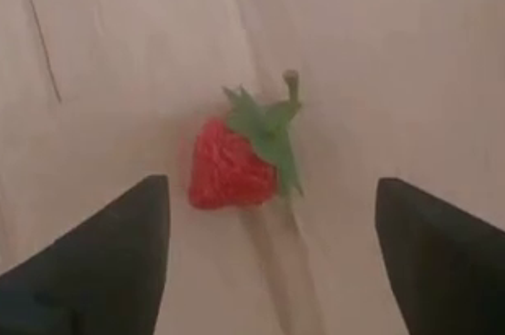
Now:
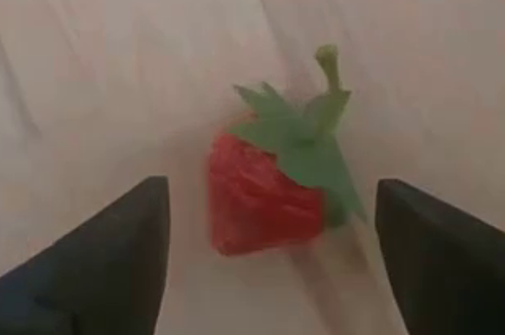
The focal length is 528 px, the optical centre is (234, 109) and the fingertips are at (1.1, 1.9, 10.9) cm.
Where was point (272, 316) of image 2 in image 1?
[224, 254]
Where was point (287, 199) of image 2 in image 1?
[252, 171]
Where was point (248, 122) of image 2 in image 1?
[231, 115]
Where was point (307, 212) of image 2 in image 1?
[264, 182]
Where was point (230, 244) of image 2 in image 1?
[204, 201]
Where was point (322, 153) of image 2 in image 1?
[278, 142]
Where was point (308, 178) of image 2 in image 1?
[267, 158]
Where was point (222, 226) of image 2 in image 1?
[200, 188]
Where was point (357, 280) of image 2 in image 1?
[288, 233]
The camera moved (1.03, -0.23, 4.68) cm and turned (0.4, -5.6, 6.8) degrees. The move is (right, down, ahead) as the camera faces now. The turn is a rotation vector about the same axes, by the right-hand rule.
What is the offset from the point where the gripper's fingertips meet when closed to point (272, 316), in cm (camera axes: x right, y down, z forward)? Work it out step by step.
Match in image 1: (224, 254)
Lens distortion: small
Without the rotation = (224, 254) rotated by (-0.4, 5.6, -6.8) degrees = (293, 256)
Shift in y = 256 − 316 = -60 px
Pixels from centre = 256 − 109 = 147 px
Depth = (focal length × move down − pixels from centre × move ahead) / shift = (528 × (-0.23) − 147 × 4.68) / (-60) = (-121.44 − 687.96) / (-60) = -809.4 / (-60) = 13.5 cm
Right of the camera = (x − centre x) × depth / focal length = (272 − 234) × 13.5 / 528 = 1.0 cm
Down from the camera = (y − centre y) × depth / focal length = (316 − 109) × 13.5 / 528 = 5.3 cm
From the fingertips = (right, down, depth) − fingertips = (1.0, 5.3, 13.5) − (1.1, 1.9, 10.9) = (-0.1, 3.4, 2.6) cm
Between the fingers? no
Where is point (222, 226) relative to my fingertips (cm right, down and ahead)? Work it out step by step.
Match in image 1: (200, 188)
Lens distortion: small
Without the rotation = (200, 188) rotated by (-0.4, 5.6, -6.8) degrees = (261, 192)
Shift in x = 261 − 222 = 39 px
Pixels from centre = 261 − 234 = 27 px
Depth = (focal length × move right − pixels from centre × move ahead) / shift = (528 × 1.03 − 27 × 4.68) / 39 = (543.84 − 126.36) / 39 = 417.48 / 39 = 10.7 cm
Right of the camera = (x − centre x) × depth / focal length = (222 − 234) × 10.7 / 528 = -0.2 cm
Down from the camera = (y − centre y) × depth / focal length = (226 − 109) × 10.7 / 528 = 2.4 cm
From the fingertips = (right, down, depth) − fingertips = (-0.2, 2.4, 10.7) − (1.1, 1.9, 10.9) = (-1.3, 0.5, -0.2) cm
Between the fingers? yes
